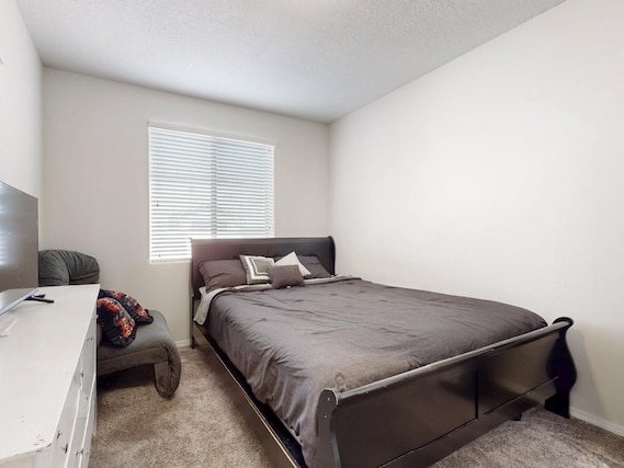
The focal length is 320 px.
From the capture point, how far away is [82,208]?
2976 mm

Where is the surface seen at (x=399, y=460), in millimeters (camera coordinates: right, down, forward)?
(334, 862, 1205)

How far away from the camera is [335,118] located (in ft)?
13.6

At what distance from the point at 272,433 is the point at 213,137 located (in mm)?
3069

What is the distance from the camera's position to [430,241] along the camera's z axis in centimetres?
297

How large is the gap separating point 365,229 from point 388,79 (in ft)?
5.24

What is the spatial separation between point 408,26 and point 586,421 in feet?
9.48

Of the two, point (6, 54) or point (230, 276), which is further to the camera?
point (230, 276)

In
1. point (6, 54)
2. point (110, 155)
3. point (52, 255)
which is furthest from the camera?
point (110, 155)

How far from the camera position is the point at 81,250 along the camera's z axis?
2.96 m

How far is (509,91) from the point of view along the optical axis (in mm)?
2371

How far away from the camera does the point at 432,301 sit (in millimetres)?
2351

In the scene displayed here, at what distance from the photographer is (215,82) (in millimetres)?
3103

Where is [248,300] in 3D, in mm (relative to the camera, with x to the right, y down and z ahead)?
(-498, 525, 2510)

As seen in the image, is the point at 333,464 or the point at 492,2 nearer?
the point at 333,464

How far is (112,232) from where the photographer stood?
3090mm

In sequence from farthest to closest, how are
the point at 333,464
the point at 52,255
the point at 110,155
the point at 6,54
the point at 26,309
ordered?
the point at 110,155 → the point at 52,255 → the point at 6,54 → the point at 26,309 → the point at 333,464

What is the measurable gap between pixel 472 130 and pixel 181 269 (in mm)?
3075

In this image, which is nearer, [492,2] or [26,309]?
[26,309]

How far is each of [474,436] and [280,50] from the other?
2.87m

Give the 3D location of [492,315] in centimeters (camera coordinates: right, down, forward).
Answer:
(110, 49, 192)

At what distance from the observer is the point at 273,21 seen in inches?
88.2

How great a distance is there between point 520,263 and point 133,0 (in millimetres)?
3171
